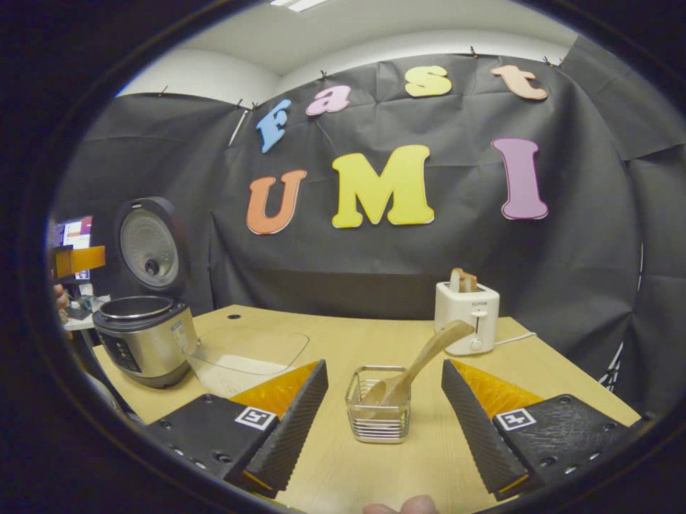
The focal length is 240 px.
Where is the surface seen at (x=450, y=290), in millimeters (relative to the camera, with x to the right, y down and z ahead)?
(268, 91, 540)

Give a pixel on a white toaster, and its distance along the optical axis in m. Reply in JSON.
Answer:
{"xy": [466, 314], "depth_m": 0.434}

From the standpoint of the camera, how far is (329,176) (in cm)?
86.9

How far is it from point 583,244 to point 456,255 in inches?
17.87

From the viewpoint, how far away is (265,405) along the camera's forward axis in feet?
0.27

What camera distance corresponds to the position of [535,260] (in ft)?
1.77

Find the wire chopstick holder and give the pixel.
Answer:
(376, 417)

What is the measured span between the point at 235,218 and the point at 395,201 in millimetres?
798

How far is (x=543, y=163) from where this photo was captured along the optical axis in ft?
1.62

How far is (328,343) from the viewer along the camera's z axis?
0.59 m

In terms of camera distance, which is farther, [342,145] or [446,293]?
[342,145]

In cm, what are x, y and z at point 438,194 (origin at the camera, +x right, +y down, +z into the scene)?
(28.8, -22.9, 67.1)

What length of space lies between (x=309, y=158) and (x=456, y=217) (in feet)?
2.16

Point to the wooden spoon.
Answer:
[429,353]

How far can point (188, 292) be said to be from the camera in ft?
3.43

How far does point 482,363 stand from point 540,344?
0.20 metres

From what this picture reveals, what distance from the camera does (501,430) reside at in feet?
0.15

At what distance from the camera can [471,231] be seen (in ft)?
2.04

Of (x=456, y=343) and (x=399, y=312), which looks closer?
(x=456, y=343)

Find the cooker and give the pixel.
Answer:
(143, 339)

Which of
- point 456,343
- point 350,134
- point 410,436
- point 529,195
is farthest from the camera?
point 350,134
